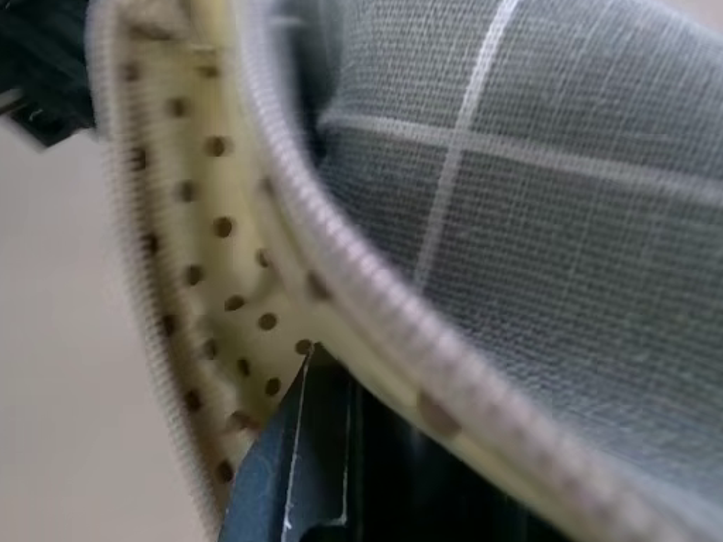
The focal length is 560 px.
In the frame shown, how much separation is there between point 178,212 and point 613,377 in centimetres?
6.4

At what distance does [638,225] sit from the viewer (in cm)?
6.1

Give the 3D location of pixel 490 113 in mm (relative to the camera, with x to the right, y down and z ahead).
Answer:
(15, -18, 65)

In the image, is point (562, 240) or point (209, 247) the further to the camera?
point (209, 247)

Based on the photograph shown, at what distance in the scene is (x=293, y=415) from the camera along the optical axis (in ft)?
0.228

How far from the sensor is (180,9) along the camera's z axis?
0.077m

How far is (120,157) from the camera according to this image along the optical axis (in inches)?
3.09

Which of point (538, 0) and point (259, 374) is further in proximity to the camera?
point (259, 374)

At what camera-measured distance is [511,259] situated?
6.5 centimetres

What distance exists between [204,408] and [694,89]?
0.257ft

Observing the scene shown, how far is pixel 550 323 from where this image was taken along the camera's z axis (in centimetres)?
6.4

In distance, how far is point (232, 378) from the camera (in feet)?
0.294

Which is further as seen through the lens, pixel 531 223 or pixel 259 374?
pixel 259 374

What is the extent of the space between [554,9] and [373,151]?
0.088 ft

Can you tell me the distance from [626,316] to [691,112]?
2.4 cm

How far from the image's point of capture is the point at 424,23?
0.069 metres

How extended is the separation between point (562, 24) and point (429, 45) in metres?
0.016

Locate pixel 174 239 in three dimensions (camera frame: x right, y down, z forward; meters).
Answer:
(-0.029, -0.005, 0.085)

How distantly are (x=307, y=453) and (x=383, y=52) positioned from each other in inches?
1.95

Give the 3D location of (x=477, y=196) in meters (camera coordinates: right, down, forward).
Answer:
(0.014, -0.009, 0.066)

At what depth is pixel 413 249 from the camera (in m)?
0.068
